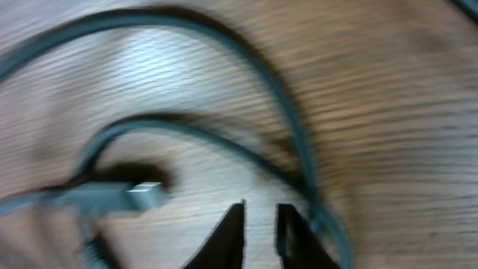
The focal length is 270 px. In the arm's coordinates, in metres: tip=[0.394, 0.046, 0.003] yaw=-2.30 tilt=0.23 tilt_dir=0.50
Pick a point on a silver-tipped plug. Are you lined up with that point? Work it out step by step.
Silver-tipped plug: pixel (138, 193)
Where the gripper would land: (270, 195)
Gap right in the image ≈ -0.051 m
Gap up in the image ≈ 0.000 m
Image right, in the arm's axes = (cos(yaw), sin(yaw)) = (cos(-2.30), sin(-2.30)) = (-0.666, -0.746)
Image up, in the arm's axes = (-sin(yaw), cos(yaw)) = (0.746, -0.666)
Move = gap right × image right + gap up × image up = -0.051 × (-0.666, -0.746) + 0.000 × (0.746, -0.666) = (0.034, 0.038) m
Target = tip + move = (0.394, 0.046) + (0.034, 0.038) = (0.428, 0.084) m
Length of the move = √(0.034² + 0.038²) = 0.051 m
Lined up (within 0.02 m)? 0.051 ≥ 0.02, so no
